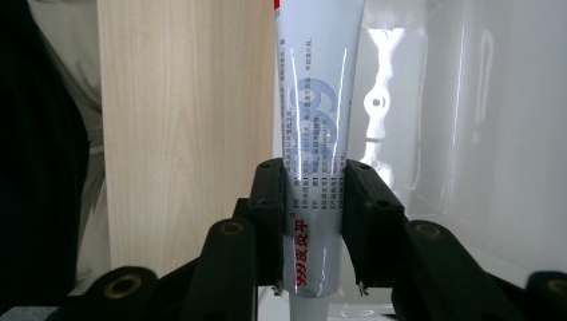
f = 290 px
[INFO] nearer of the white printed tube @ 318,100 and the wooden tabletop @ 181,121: The white printed tube
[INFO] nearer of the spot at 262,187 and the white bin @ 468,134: The spot at 262,187
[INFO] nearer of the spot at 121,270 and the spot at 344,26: The spot at 121,270
